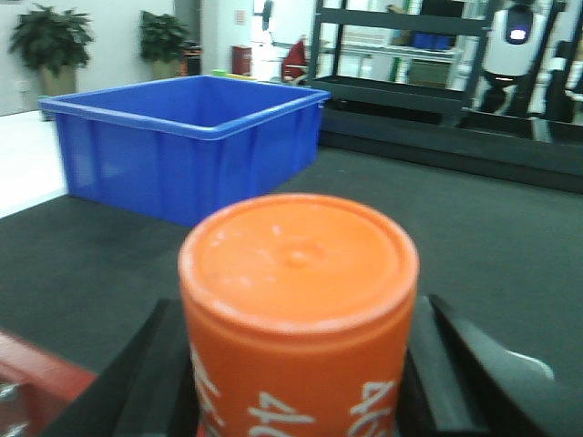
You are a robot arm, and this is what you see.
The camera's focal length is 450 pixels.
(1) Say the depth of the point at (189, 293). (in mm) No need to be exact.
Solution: 82 mm
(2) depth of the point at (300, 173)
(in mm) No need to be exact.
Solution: 1012 mm
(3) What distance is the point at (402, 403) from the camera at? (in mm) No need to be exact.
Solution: 90 mm
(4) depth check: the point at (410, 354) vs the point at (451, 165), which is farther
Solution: the point at (451, 165)
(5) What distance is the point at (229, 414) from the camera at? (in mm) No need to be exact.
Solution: 85 mm
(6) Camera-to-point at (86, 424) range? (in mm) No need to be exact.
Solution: 76 mm
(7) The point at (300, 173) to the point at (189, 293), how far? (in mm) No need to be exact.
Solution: 935 mm
